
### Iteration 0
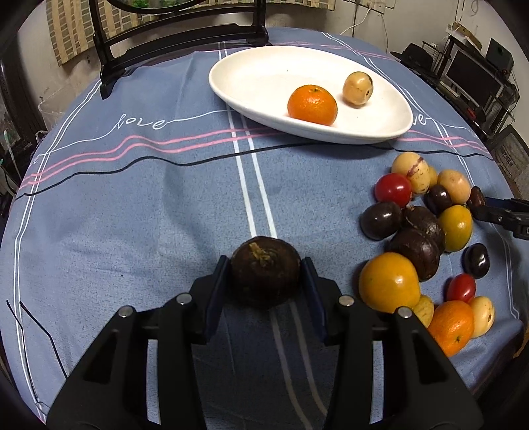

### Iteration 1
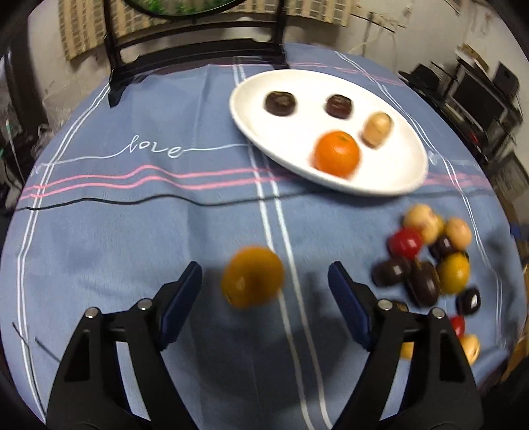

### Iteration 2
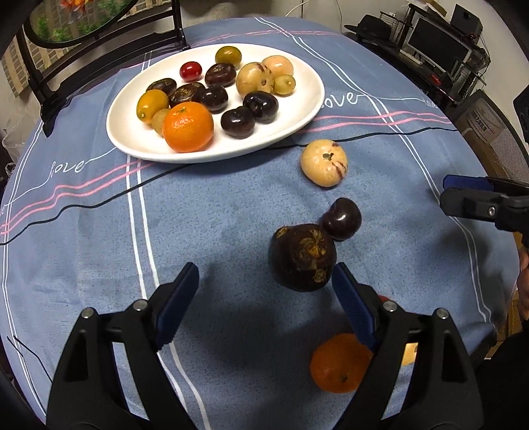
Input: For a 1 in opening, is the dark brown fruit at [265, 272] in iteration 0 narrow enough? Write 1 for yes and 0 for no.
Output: 0
